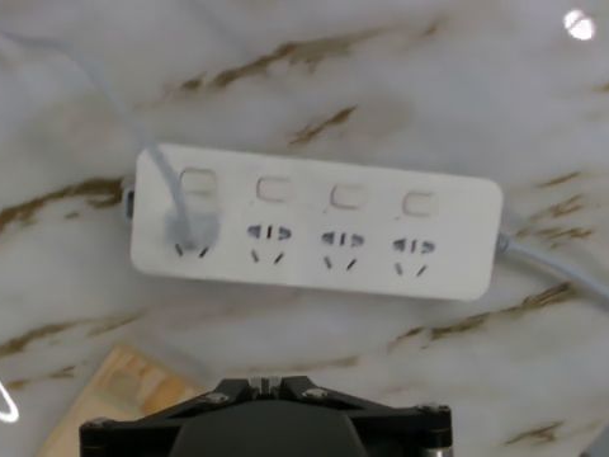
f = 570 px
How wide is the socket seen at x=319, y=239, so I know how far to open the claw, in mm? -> 72 mm
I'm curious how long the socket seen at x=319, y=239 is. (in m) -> 0.208 m
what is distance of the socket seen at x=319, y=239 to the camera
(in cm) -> 32.4 cm
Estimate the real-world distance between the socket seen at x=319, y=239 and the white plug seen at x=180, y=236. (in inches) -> 3.1 in
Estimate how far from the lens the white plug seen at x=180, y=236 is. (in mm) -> 319 mm
